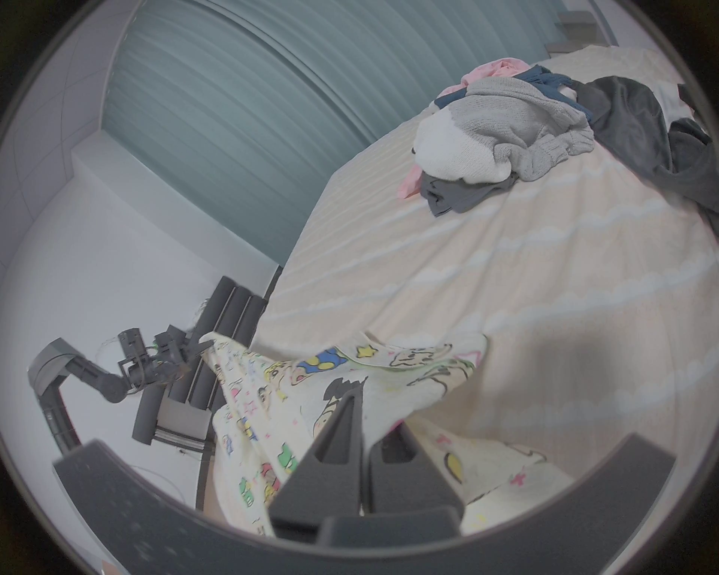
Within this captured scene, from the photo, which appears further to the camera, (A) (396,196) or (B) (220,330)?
(B) (220,330)

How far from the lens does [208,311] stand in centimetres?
147.4

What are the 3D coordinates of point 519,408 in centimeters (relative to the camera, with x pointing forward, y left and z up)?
(9.4, -10.9, -8.2)

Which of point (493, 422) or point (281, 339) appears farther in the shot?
point (281, 339)

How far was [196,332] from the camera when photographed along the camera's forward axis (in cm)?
133.7

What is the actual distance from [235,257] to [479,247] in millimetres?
2162

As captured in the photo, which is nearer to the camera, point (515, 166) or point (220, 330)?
point (515, 166)

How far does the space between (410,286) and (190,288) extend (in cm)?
204.6

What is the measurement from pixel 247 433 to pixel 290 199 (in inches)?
65.98

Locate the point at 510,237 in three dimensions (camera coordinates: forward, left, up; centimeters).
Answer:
(16.3, -15.4, 5.1)

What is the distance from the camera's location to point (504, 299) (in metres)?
0.14

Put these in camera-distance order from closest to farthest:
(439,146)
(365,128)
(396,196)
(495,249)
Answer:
(495,249) < (439,146) < (396,196) < (365,128)

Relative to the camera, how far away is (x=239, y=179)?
134.4 centimetres

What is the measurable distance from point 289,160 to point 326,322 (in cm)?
144.5

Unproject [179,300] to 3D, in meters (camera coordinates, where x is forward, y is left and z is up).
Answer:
(1.373, 1.627, -0.121)

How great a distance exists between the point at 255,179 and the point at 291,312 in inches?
59.38

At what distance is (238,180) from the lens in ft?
4.44

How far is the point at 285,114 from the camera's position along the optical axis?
3.132 ft

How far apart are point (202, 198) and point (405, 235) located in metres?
2.10

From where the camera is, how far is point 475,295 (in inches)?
6.38

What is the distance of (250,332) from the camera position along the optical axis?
170.6 centimetres

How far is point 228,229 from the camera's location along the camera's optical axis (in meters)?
1.76

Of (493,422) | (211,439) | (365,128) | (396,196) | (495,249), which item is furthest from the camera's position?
(211,439)
